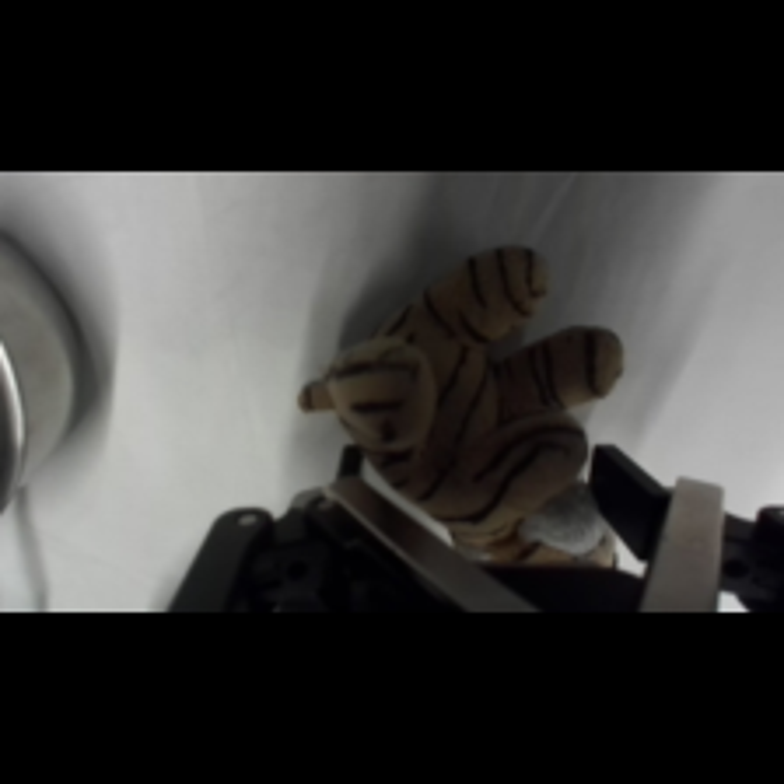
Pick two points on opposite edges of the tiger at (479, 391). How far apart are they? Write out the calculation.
True span ≈ 7.9 cm
Opposite edges: (400, 312), (573, 485)
Span in pixels = √((573 - 400)² + (485 - 312)²) = 245 px
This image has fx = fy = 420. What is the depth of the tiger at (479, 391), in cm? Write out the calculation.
Depth = focal length · true span / span in pixels = 420 · 7.9 / 245 = 13.5 cm
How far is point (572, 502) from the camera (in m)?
0.140
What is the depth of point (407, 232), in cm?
16.2
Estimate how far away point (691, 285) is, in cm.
17.0
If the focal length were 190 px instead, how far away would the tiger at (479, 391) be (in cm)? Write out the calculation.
Depth = focal length · true span / span in pixels = 190 · 7.9 / 245 = 6.1 cm
